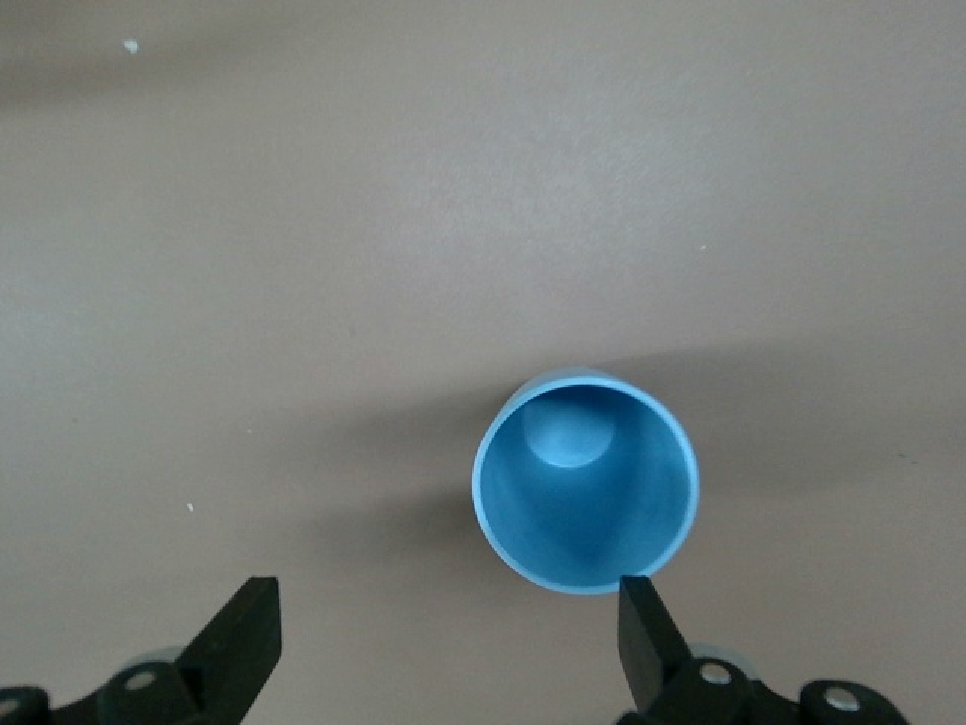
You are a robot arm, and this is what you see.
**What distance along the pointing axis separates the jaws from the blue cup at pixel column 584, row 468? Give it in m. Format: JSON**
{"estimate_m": 0.118}

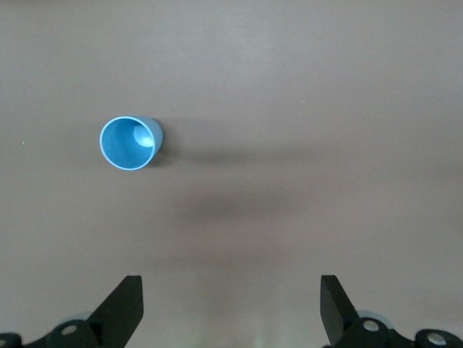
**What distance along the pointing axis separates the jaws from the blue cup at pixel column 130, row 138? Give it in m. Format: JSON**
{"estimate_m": 0.340}

